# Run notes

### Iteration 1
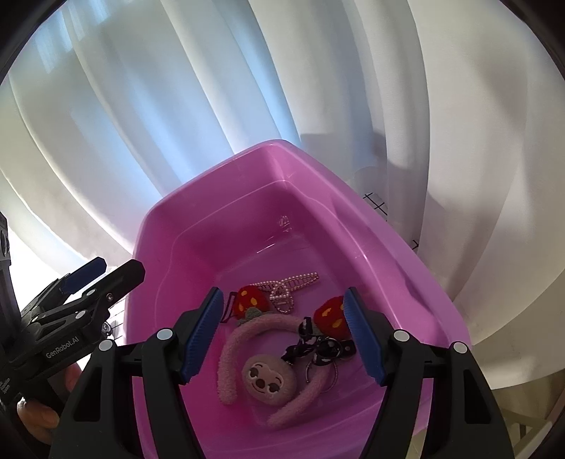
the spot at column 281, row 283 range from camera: 12.7 inches

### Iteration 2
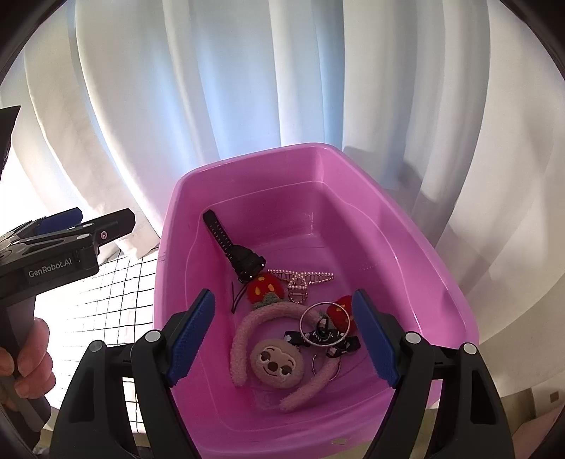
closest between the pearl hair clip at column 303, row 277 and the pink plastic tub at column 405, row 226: The pink plastic tub
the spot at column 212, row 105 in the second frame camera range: 11.6 inches
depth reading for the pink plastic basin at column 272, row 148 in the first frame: 11.6 inches
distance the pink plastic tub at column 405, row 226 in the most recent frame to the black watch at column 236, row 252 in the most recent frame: 10.0 inches
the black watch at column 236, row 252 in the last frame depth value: 13.7 inches
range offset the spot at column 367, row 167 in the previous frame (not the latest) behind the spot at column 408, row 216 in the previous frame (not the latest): 3.8 inches
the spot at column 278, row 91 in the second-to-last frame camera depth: 11.4 inches
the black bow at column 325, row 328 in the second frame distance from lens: 10.5 inches
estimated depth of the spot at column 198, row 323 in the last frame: 3.5 inches
